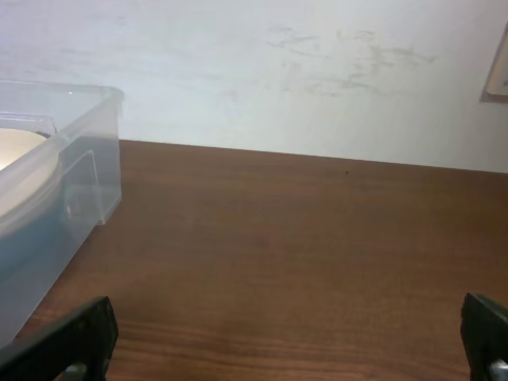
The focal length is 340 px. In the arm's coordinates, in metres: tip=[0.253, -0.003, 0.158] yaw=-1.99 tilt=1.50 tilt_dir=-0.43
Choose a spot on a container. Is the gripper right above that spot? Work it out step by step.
Container: at (21, 221)
Spot straight below the gripper: below the image
Error right in the image ≈ -0.188 m
Error up in the image ≈ 0.145 m
Image right, in the arm's axes = (cos(yaw), sin(yaw)) = (cos(-1.99), sin(-1.99)) = (-0.407, -0.913)
Image up, in the arm's axes = (-sin(yaw), cos(yaw)) = (0.913, -0.407)
Move = error right × image right + error up × image up = -0.188 × (-0.407, -0.913) + 0.145 × (0.913, -0.407) = (0.209, 0.113) m
New position = tip + move = (0.253, -0.003) + (0.209, 0.113) = (0.462, 0.110) m
Length of the move = √(0.209² + 0.113²) = 0.238 m
Lined up (within 0.02 m)? 0.238 ≥ 0.02, so no
